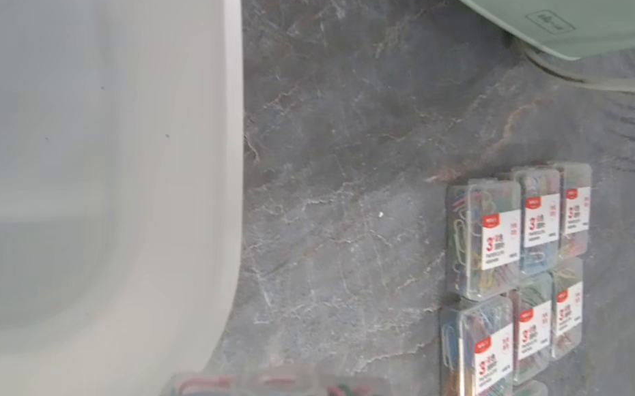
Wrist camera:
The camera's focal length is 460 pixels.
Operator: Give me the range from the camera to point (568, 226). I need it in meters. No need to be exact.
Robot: 0.37 m, roughly.
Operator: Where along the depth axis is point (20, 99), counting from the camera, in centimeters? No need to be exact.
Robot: Its depth is about 15 cm.
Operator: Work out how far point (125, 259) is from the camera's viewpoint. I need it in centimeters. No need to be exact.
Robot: 16 cm, roughly.
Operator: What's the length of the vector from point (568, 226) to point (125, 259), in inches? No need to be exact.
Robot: That's roughly 13 in.
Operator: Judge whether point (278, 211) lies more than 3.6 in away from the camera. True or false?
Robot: True
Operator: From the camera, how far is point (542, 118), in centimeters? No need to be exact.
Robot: The depth is 39 cm.
